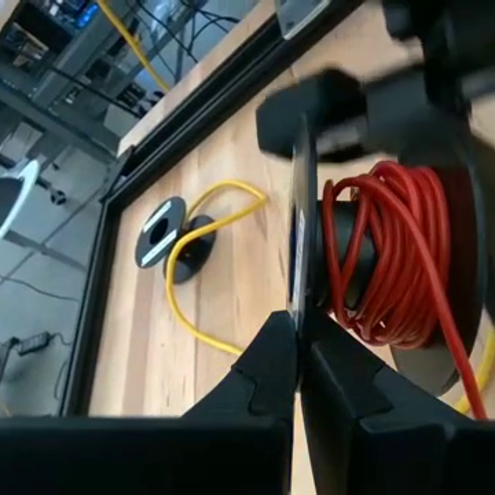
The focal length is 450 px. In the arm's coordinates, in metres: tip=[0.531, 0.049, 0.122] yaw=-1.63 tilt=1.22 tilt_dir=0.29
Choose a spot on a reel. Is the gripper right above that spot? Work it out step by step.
Reel: pixel (392, 234)
Going straight down, the gripper lands at: (489, 446)
Gap right in the picture ≈ 0.029 m, ignoring height (the point only appears left of the landing spot because of the viewpoint)
Gap up in the picture ≈ 0.013 m
Picture right, in the arm's axes = (cos(yaw), sin(yaw)) = (cos(-1.63), sin(-1.63)) = (-0.059, -0.998)
Picture up, in the arm's axes = (-sin(yaw), cos(yaw)) = (0.998, -0.059)
Move = gap right · picture right + gap up · picture up = 0.029 · (-0.059, -0.998) + 0.013 · (0.998, -0.059) = (0.011, -0.030) m
Target = tip + move = (0.531, 0.049) + (0.011, -0.030) = (0.542, 0.019) m
Length of the move = √(0.011² + (-0.030)²) = 0.032 m
Lined up (within 0.02 m)? 0.032 ≥ 0.02, so no
